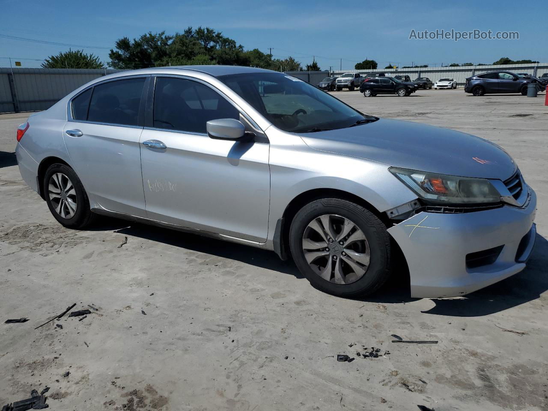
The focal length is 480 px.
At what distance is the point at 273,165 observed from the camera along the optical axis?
3580 mm

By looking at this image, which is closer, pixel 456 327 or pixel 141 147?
pixel 456 327

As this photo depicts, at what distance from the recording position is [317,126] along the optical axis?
12.9 feet

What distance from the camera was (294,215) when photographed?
3643mm

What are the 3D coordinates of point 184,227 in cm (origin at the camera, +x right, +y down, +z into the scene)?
(-78, 20, 424)

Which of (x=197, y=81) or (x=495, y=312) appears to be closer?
(x=495, y=312)

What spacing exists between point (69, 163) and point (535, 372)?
4358 millimetres

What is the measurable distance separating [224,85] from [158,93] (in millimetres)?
737

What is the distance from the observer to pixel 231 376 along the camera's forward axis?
2709 mm

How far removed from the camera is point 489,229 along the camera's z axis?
3.06 m

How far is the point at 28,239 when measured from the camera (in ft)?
16.6

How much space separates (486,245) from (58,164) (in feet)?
13.6

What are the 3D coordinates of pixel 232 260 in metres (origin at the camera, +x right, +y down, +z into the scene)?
(-0.37, 0.50, 4.37)

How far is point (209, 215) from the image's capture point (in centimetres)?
400

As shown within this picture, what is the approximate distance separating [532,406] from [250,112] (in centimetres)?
266

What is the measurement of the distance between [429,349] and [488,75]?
31.9m

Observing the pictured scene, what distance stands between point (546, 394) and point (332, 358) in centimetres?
111

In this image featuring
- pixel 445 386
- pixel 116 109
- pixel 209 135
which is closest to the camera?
pixel 445 386

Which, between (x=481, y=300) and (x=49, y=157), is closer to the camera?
(x=481, y=300)

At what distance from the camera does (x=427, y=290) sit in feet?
10.3

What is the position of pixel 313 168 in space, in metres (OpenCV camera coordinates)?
(0.27, -0.26, 3.40)

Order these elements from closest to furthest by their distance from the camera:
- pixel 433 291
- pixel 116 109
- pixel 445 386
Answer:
pixel 445 386, pixel 433 291, pixel 116 109

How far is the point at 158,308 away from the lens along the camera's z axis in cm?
352
